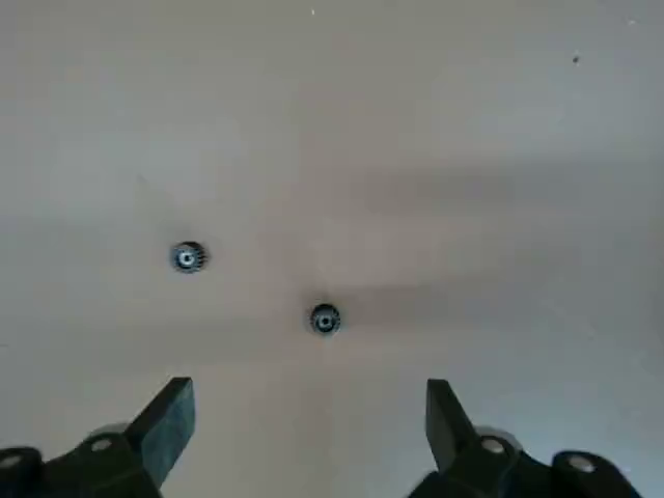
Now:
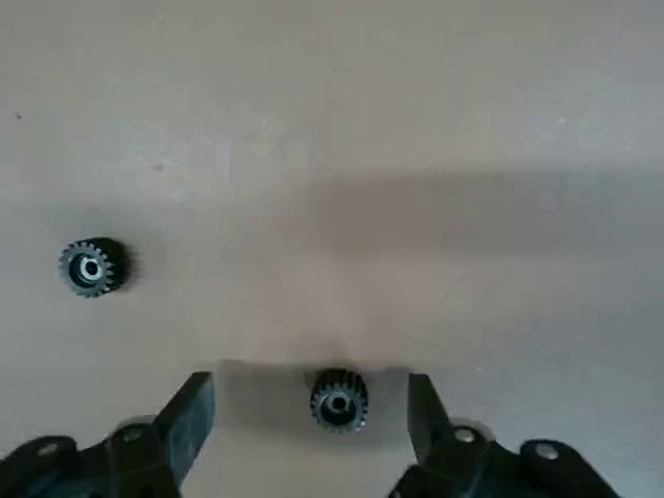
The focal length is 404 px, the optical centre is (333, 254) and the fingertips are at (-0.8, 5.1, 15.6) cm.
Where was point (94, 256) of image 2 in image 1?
[190, 251]
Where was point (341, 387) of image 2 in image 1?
[326, 312]
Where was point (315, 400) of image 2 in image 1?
[313, 320]
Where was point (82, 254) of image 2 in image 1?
[182, 251]
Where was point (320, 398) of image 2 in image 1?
[315, 318]
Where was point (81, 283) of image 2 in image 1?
[182, 266]
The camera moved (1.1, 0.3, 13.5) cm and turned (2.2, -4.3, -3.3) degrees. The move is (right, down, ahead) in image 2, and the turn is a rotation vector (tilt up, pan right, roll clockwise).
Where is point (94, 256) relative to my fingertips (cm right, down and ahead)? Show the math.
Same point in image 1: (190, 251)
Lens distortion: small
Corrected for the turn = (190, 251) rotated by (-2.2, 4.3, 3.3) degrees = (223, 259)
Parallax in x = 223 - 94 = 129 px
Pixels from centre = 223 - 333 = -110 px
Depth = (focal length * move right - pixels from centre * move ahead) / parallax = (404 * 1.1 - (-110) * 13.5) / 129 = (444.4 - (-1485)) / 129 = 1929.4 / 129 = 15.0 cm
Right of the camera = (x - centre x) * depth / focal length = (94 - 333) * 15.0 / 404 = -8.9 cm
Down from the camera = (y - centre y) * depth / focal length = (256 - 254) * 15.0 / 404 = 0.1 cm
Offset = (right, down, depth) - fingertips = (-8.9, 0.1, 15.0) - (-0.8, 5.1, 15.6) = (-8.1, -5.0, -0.6) cm
Is that point where the fingertips would close? no
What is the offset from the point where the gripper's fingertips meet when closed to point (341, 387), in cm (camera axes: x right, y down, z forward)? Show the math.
Same point in image 1: (326, 312)
Lens distortion: small
Corrected for the turn = (326, 312) rotated by (-2.2, 4.3, 3.3) degrees = (353, 328)
Parallax in y = 328 - 387 = -59 px
Pixels from centre = 328 - 254 = 74 px
Depth = (focal length * move down - pixels from centre * move ahead) / parallax = (404 * 0.3 - 74 * 13.5) / (-59) = (121.2 - 999) / (-59) = -877.8 / (-59) = 14.9 cm
Right of the camera = (x - centre x) * depth / focal length = (341 - 333) * 14.9 / 404 = 0.3 cm
Down from the camera = (y - centre y) * depth / focal length = (387 - 254) * 14.9 / 404 = 4.9 cm
Offset = (right, down, depth) - fingertips = (0.3, 4.9, 14.9) - (-0.8, 5.1, 15.6) = (1.1, -0.2, -0.7) cm
Is that point where the fingertips would close? yes
